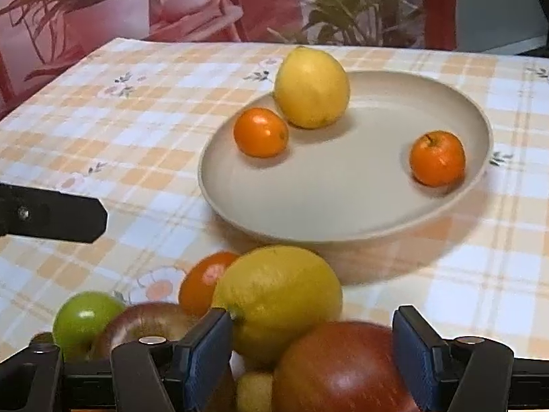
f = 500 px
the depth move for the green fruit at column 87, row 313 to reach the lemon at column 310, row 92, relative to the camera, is farther
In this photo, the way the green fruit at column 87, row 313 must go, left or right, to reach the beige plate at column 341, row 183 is right.
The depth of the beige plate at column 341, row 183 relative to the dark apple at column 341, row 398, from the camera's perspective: farther.
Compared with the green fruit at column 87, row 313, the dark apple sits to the right in the photo.
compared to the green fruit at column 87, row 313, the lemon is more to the right in this shot.
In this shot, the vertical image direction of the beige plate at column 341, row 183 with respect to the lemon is down.
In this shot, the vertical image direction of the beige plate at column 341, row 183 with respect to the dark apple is up.
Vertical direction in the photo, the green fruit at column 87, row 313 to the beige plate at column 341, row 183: up.
